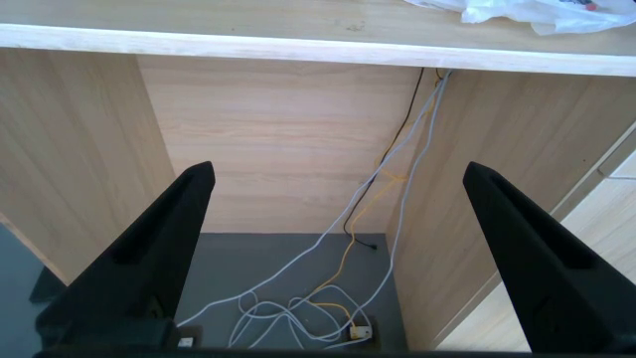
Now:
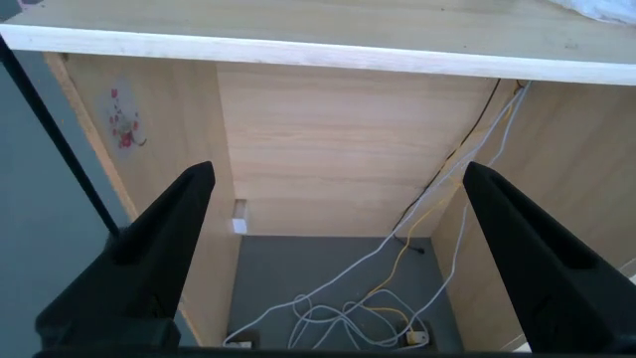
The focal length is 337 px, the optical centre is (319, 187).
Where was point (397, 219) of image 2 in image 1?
[346, 214]
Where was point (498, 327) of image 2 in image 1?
[429, 322]
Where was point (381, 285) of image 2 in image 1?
[328, 281]
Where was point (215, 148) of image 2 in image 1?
[137, 142]
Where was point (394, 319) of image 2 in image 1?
[337, 315]
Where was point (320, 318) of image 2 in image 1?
[264, 314]
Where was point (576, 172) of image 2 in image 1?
[482, 162]
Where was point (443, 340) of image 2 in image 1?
[387, 335]
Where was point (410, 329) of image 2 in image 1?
[352, 324]
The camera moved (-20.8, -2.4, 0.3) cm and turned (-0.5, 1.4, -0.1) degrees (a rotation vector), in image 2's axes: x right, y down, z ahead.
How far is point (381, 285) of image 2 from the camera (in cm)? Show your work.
Same point in image 1: (328, 281)
Lens distortion: small
Without the rotation = (328, 281) rotated by (0.5, -1.4, 0.1) degrees = (320, 278)
Disparity in x = 320 - 381 = -61 px
Pixels from centre = 320 - 319 = 1 px
Depth = (focal length * move right - pixels from centre * move ahead) / disparity = (337 * (-20.8) - 1 * 0.3) / (-61) = (-7009.6 - 0.3) / (-61) = -7009.9 / (-61) = 114.9 cm
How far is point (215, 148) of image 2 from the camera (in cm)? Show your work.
Same point in image 1: (137, 142)
Lens distortion: small
Without the rotation = (137, 142) rotated by (0.5, -1.4, 0.1) degrees = (126, 138)
Disparity in x = 126 - 215 = -89 px
Pixels from centre = 126 - 319 = -193 px
Depth = (focal length * move right - pixels from centre * move ahead) / disparity = (337 * (-20.8) - (-193) * 0.3) / (-89) = (-7009.6 - (-57.9)) / (-89) = -6951.7 / (-89) = 78.1 cm
